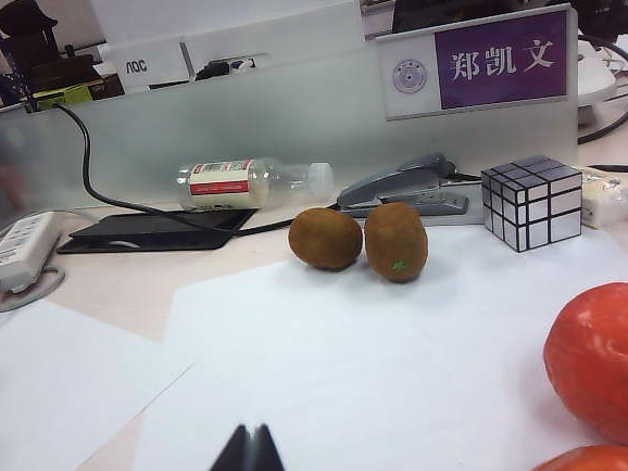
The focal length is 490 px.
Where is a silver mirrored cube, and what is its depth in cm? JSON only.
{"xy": [530, 201], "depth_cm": 39.9}
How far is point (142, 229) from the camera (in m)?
0.641
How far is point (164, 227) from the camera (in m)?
0.630
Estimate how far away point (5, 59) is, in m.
0.897
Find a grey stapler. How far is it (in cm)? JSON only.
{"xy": [405, 186], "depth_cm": 50.9}
